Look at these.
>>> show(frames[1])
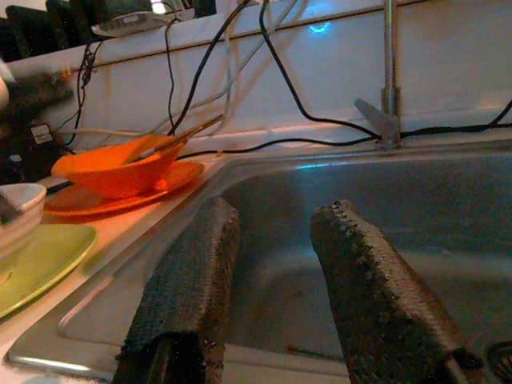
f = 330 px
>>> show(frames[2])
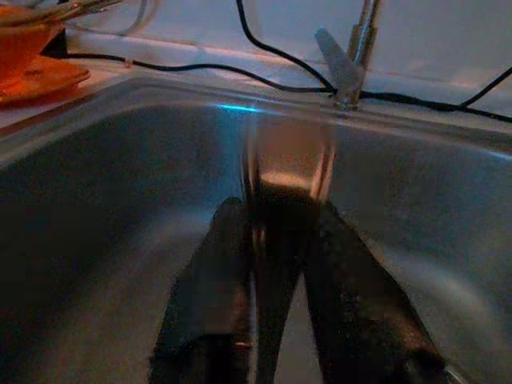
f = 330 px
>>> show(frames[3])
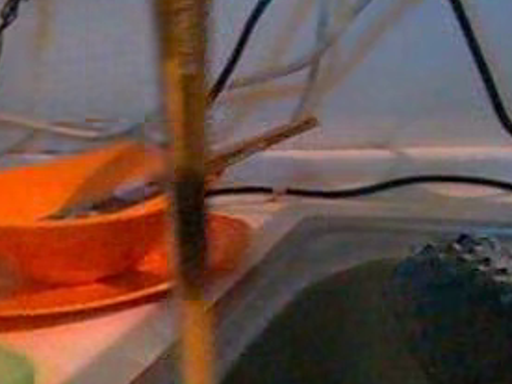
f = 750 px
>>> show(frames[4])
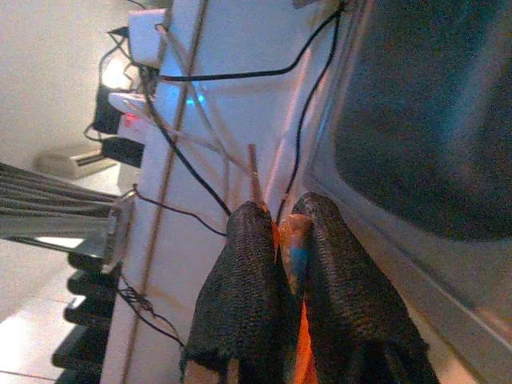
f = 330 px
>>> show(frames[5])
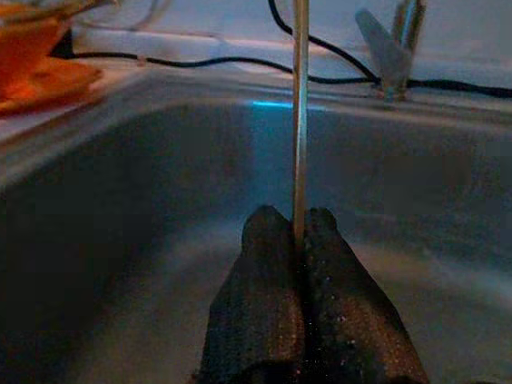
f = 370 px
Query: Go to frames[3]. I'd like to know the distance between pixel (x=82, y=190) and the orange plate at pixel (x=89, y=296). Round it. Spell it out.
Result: thirteen centimetres
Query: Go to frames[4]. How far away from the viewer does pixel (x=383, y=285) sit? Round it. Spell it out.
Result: seven centimetres
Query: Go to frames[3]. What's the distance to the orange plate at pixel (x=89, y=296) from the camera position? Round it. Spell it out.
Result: forty-four centimetres
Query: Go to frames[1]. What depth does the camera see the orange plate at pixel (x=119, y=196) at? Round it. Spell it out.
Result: forty-four centimetres
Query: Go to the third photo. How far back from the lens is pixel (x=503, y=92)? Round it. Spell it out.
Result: fifty-four centimetres
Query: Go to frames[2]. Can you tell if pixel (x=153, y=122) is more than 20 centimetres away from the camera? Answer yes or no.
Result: yes
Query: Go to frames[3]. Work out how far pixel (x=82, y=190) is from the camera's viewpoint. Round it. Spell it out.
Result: fifty-five centimetres
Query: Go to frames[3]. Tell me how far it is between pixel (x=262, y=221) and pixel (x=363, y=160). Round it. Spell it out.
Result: ten centimetres
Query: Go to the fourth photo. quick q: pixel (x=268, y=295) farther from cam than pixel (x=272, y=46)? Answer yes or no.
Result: no
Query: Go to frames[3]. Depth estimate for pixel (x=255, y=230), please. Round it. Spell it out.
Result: fifty-four centimetres
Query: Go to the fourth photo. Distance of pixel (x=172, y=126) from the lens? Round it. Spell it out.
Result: forty-eight centimetres
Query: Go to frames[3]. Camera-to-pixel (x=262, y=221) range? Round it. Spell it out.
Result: fifty-six centimetres
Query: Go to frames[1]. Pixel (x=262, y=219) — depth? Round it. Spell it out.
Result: forty-nine centimetres
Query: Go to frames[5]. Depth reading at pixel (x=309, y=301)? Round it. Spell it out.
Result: seven centimetres
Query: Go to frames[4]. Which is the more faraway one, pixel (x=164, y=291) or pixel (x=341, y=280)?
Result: pixel (x=164, y=291)
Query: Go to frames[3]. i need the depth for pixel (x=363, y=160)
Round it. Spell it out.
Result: sixty centimetres
